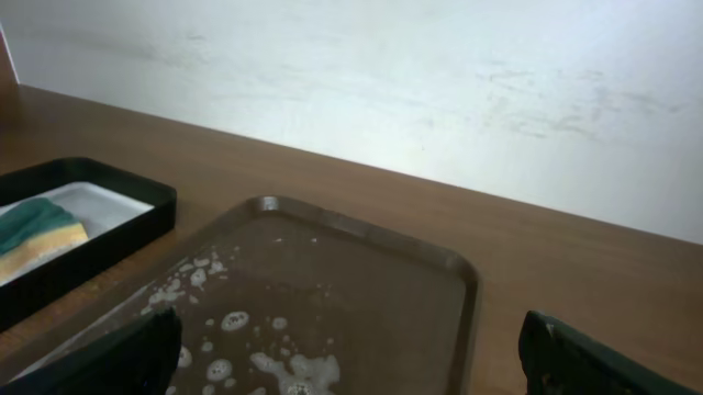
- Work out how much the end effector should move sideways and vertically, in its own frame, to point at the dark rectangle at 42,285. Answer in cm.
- Go 25.3 cm to the left and 11.7 cm down.
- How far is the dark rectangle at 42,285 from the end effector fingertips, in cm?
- Estimated at 32.1 cm.
